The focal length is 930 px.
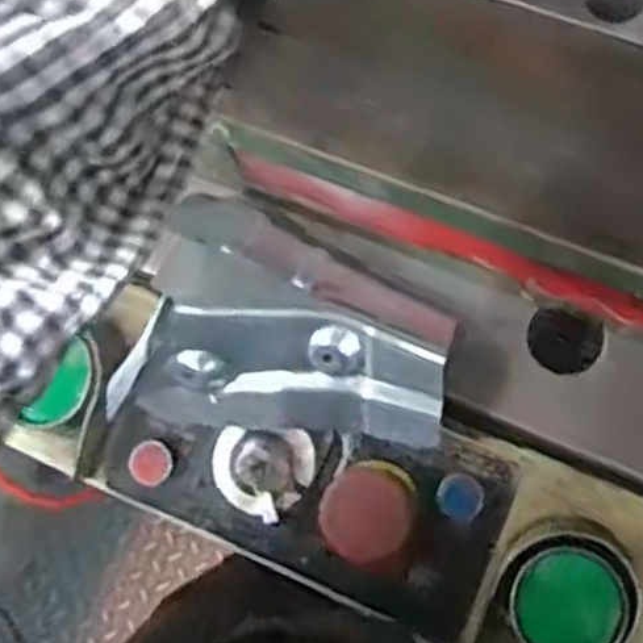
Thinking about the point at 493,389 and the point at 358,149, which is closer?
the point at 358,149

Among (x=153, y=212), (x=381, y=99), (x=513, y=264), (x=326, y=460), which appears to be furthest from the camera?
(x=326, y=460)

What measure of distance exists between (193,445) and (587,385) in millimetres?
264

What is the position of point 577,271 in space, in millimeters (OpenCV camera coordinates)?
(156, -30, 552)

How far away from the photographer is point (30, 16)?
0.890 ft

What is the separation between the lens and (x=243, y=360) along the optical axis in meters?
0.599

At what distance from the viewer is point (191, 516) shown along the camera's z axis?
64.4 cm

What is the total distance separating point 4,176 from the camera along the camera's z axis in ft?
0.914

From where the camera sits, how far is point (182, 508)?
2.125ft

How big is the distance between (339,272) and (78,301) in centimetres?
34.7

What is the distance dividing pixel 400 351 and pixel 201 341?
0.403 ft

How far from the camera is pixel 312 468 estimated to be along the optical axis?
0.631m

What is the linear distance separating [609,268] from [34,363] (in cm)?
37.0

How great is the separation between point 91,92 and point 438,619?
437 mm

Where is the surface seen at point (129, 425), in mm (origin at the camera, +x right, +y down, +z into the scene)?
(-128, 69, 674)

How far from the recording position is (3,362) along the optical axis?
0.265 metres

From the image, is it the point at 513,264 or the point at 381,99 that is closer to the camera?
the point at 381,99

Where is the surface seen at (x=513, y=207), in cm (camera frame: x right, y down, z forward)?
(10.8, -6.4, 51.3)

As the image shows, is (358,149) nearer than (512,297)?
Yes

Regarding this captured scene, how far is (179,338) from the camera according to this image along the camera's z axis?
1.930ft

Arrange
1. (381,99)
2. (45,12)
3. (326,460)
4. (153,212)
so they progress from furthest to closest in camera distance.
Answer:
(326,460)
(381,99)
(153,212)
(45,12)

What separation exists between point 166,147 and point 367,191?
0.220 meters

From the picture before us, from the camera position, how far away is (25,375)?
0.276 meters
